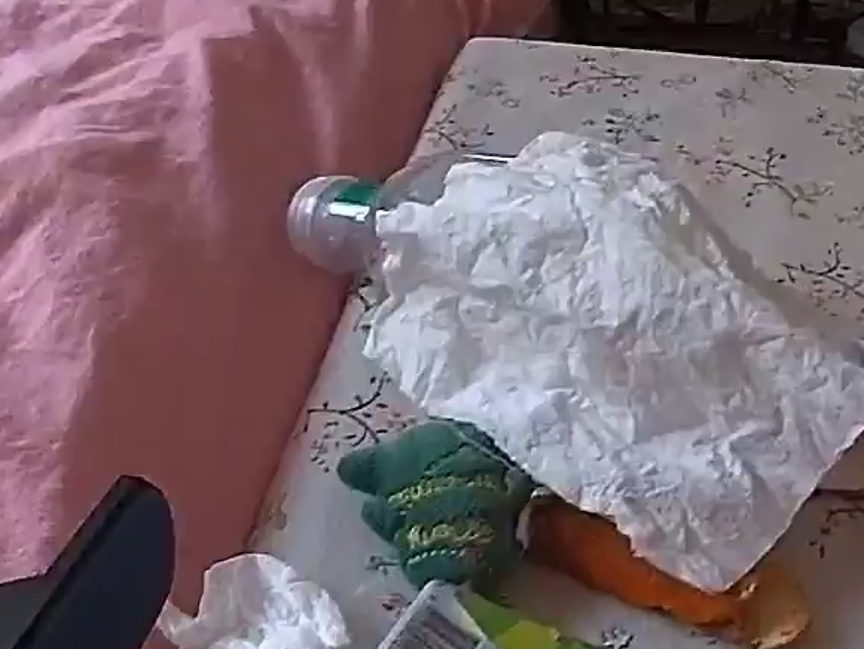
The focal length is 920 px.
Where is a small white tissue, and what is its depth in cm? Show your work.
Location: (562, 304)
Endpoints: (431, 203), (807, 498)
Apparent size = √((807 - 431)² + (498 - 203)²) = 478 px
Actual size ≈ 15.0 cm
Distance from the camera = focal length · actual size / apparent size = 920 · 15.0 / 478 = 28.9 cm
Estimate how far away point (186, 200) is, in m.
0.351
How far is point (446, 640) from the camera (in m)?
0.203
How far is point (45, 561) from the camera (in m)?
0.218
